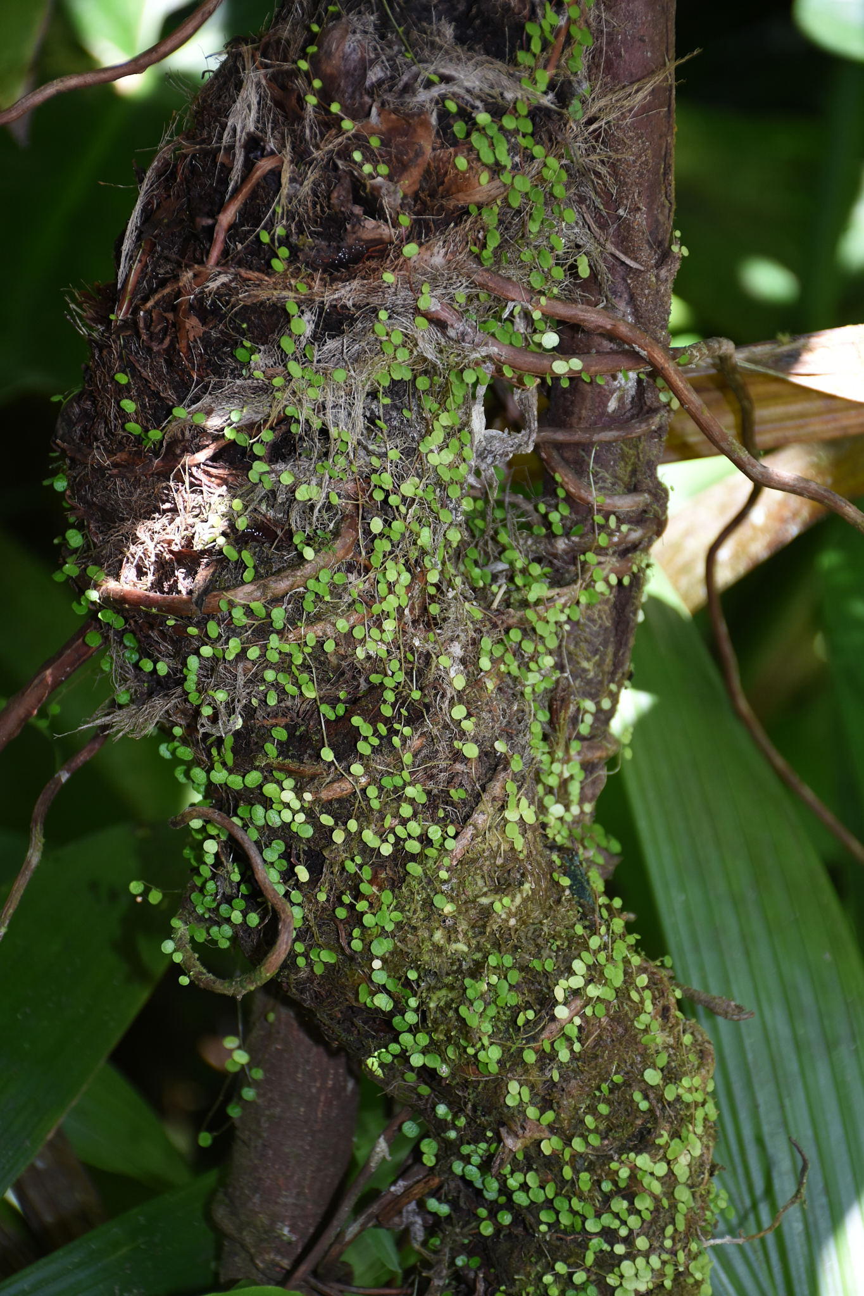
sensor-to-curled vine loop distance (millimetres) = 444
est. distance the brown twig near (241, 591) to the point at (213, 702) (millimetres) = 50
the brown twig near (241, 591) observed depth (millimetres) = 431
the curled vine loop near (268, 895) ↔ the point at (193, 370) distance (millimetres) = 213
distance from the point at (330, 1065) to the point at (288, 385) (millimetres) = 346
the point at (213, 702) z-depth (millimetres) = 449
depth diff the point at (330, 1065) - the point at (288, 385) (millimetres) = 137
